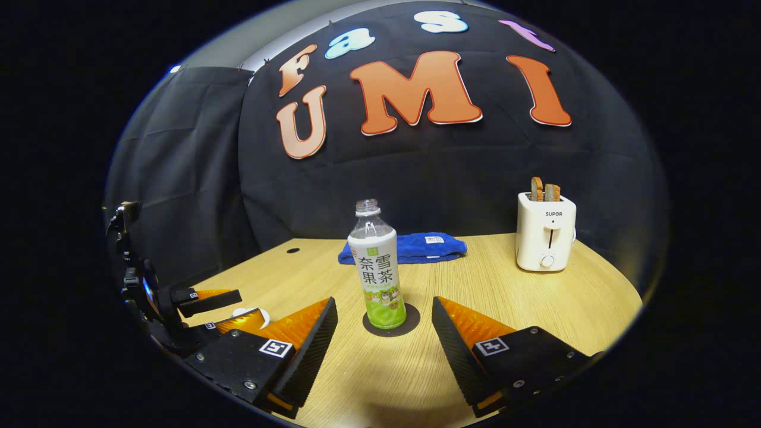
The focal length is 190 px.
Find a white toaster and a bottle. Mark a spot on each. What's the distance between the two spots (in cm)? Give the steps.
White toaster: at (546, 229), depth ≈ 24.9 cm
Bottle: at (380, 273), depth ≈ 21.6 cm
Gap in the image plane ≈ 30.1 cm
Depth gap = 24.9 − 21.6 = 3.3 cm
Total distance = √(gap in the image plane² + depth gap²) = √(30.1² + 3.3²) = 30.3 cm
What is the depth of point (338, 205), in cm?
67.2
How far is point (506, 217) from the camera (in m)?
0.474
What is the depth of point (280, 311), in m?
0.307
